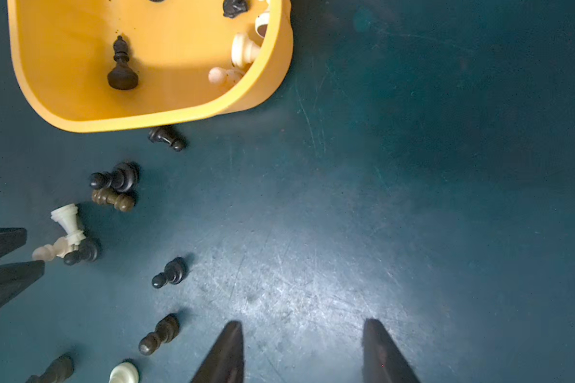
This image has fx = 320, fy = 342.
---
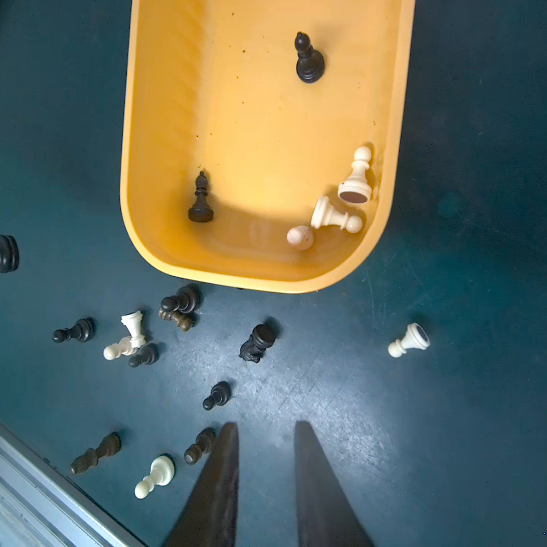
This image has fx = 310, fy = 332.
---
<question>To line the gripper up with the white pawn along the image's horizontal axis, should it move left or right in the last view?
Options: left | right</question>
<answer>left</answer>
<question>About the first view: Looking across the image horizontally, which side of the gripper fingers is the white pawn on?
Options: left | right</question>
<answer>left</answer>
